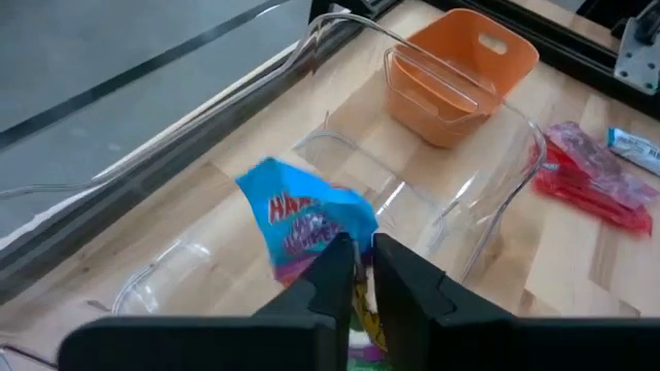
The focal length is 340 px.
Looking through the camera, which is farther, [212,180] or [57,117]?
[57,117]

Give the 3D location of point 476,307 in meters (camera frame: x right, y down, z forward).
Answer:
(0.026, 0.022, 0.061)

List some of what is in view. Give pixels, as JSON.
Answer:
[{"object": "candy wrapper", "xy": [328, 236]}]

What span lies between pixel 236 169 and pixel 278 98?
0.306 ft

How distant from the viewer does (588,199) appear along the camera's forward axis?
1.036 feet

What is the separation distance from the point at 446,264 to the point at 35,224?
28.4cm

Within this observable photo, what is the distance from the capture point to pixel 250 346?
1.39 inches

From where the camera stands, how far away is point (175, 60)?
5.195ft

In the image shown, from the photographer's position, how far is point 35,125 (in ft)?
4.192

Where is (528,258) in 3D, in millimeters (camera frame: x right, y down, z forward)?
(162, 58, 275)

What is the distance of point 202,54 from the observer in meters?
1.638

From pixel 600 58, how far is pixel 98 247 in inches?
23.57

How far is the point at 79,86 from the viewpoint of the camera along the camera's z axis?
1412 millimetres

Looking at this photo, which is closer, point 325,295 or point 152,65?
point 325,295

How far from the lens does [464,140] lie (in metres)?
0.338

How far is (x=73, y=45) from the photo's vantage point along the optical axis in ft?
5.029

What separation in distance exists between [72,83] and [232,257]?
1.648 metres

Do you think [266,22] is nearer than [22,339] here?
No
